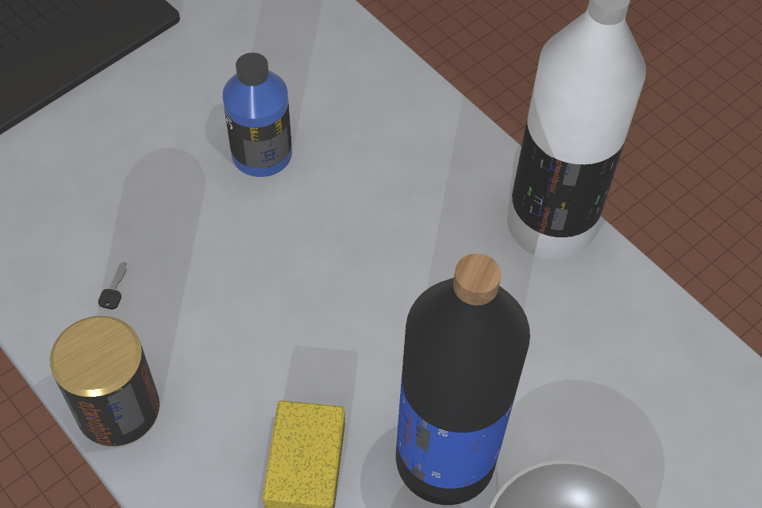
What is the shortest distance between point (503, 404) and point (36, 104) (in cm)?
63.4

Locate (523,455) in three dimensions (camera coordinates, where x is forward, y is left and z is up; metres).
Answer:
(1.002, -0.125, -0.177)

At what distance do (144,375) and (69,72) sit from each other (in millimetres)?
418

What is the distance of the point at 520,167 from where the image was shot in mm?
1048

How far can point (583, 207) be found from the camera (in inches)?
40.88

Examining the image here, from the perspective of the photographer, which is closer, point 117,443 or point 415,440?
point 415,440

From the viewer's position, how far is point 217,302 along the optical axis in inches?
42.44

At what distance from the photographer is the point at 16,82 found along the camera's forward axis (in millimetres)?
1202

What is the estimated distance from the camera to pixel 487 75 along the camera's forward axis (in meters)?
2.307

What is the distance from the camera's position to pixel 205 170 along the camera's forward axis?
1161 millimetres

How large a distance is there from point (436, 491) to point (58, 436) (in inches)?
42.91

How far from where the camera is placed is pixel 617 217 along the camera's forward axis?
6.974ft

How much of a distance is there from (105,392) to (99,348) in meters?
0.039

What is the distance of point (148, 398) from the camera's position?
0.972 m

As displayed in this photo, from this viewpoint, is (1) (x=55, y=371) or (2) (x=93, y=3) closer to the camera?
(1) (x=55, y=371)

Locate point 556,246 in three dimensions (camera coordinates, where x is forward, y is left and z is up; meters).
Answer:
(1.091, -0.168, 0.007)

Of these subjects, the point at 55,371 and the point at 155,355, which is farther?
the point at 155,355

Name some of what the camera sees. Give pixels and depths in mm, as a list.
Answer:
- bottle (257, 117): 1078 mm
